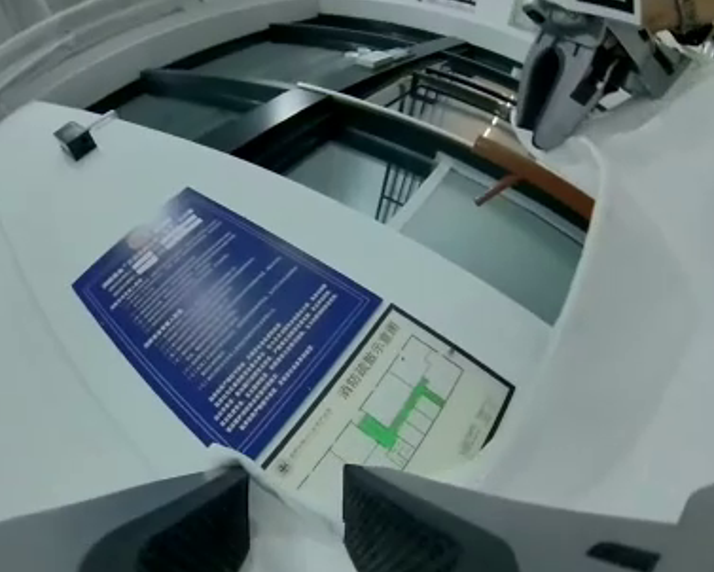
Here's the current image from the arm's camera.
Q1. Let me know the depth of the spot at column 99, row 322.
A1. 33.7 centimeters.

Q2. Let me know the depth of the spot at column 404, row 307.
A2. 41.8 centimeters.

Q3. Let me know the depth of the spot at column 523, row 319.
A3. 44.2 centimeters.

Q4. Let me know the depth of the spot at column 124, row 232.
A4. 44.3 centimeters.

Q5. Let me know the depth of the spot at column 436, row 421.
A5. 33.3 centimeters.

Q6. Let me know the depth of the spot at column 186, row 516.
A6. 5.3 centimeters.

